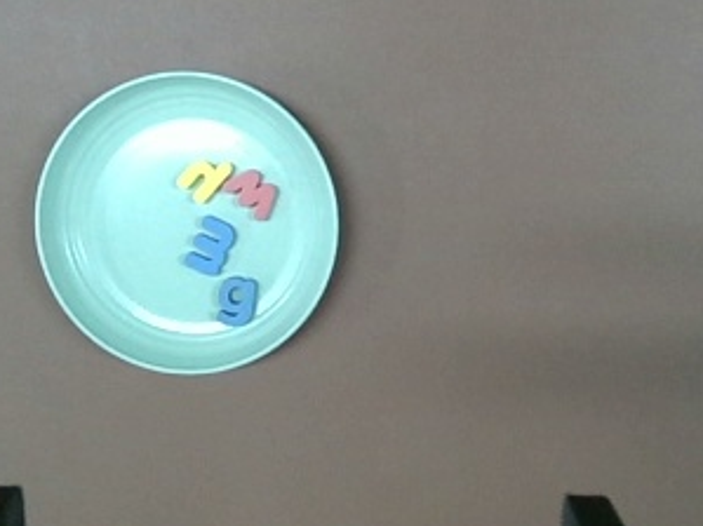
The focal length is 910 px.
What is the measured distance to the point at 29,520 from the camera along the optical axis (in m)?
0.66

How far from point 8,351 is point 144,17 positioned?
0.25 metres

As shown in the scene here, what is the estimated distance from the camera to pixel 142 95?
586 millimetres

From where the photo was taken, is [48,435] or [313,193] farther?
[48,435]

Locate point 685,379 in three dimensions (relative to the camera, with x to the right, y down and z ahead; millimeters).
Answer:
(226, 78, 624)

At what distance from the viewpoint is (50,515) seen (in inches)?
25.75

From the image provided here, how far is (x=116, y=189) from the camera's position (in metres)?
0.61

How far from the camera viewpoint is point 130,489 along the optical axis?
64.9 centimetres

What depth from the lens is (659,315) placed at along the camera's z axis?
617mm

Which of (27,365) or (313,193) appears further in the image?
(27,365)

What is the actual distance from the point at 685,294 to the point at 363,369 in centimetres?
22.3

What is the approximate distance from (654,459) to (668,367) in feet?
0.21

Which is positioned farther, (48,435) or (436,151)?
(48,435)

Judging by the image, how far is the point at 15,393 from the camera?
0.64 meters

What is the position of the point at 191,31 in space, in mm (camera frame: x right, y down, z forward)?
(-106, -154, 595)

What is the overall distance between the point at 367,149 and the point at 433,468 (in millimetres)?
225

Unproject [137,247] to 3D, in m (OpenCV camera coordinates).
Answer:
(-0.144, -0.011, 0.615)

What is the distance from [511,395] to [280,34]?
0.29m

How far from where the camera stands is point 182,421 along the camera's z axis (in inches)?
25.18

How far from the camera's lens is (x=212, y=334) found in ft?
2.02

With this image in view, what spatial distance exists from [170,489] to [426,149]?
29.6 centimetres
